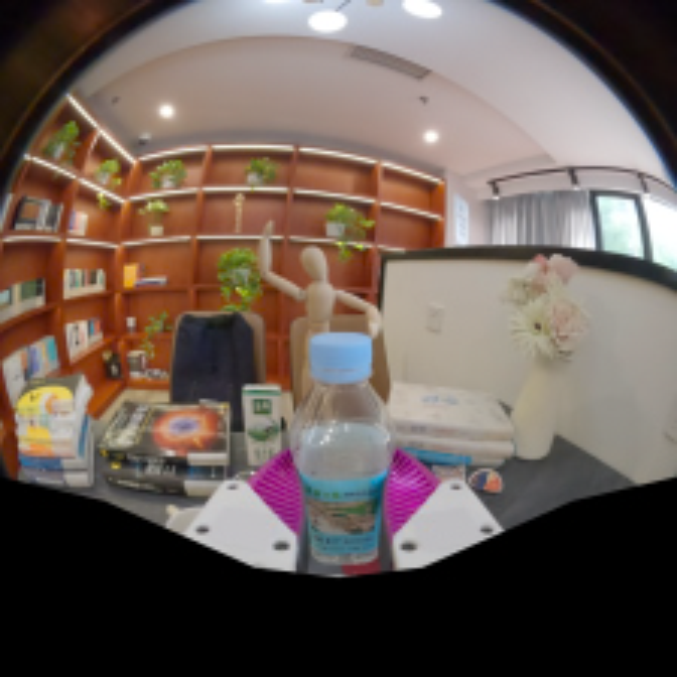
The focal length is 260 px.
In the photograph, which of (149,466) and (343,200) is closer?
(149,466)

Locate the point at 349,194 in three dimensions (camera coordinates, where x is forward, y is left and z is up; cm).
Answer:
(209.9, -7.9, 125.7)

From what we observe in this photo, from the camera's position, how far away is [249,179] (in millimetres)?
1851

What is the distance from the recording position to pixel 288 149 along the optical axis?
186.8 cm

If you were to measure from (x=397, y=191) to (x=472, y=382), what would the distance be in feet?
7.453

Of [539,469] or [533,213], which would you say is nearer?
[539,469]

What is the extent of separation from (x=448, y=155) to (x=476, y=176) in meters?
0.509

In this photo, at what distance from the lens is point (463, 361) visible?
783 mm

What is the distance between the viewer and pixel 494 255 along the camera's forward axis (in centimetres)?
64.6

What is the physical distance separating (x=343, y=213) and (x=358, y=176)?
559 millimetres

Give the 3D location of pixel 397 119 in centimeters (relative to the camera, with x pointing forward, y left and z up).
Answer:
(156.0, -47.1, 179.0)

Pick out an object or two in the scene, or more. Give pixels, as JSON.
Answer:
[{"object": "bookshelves", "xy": [258, 228]}, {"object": "table", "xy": [575, 485]}]

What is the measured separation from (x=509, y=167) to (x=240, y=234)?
2.713m

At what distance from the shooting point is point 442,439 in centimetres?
38.5

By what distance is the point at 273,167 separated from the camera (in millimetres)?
1866

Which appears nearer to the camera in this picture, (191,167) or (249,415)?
(249,415)

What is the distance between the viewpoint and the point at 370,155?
2085 millimetres

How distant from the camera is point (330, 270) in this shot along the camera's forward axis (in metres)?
2.353
